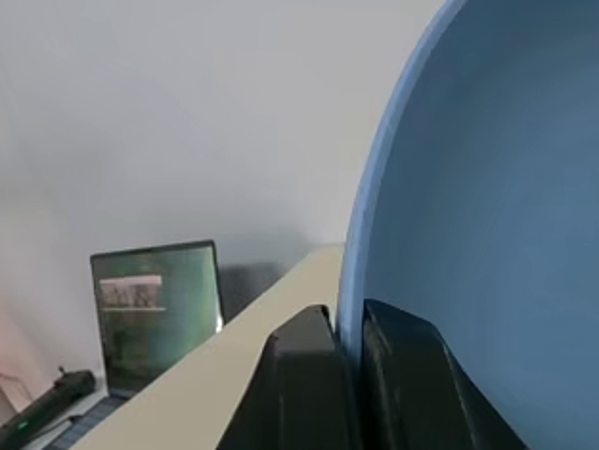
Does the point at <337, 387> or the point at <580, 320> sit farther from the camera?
The point at <580, 320>
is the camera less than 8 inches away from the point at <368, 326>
Yes
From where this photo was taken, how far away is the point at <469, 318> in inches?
4.8 inches
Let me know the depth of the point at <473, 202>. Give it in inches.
5.0 inches
